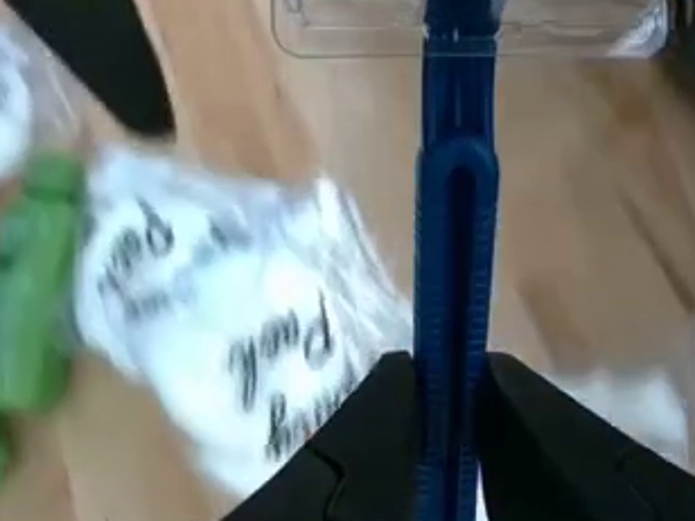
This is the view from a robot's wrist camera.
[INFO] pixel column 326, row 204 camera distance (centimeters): 24.4
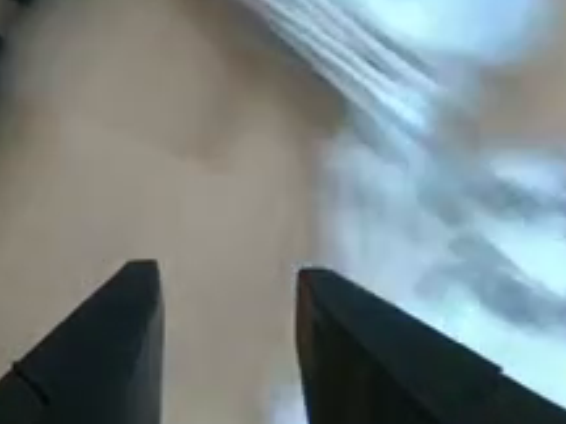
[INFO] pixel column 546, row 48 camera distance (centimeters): 24.3
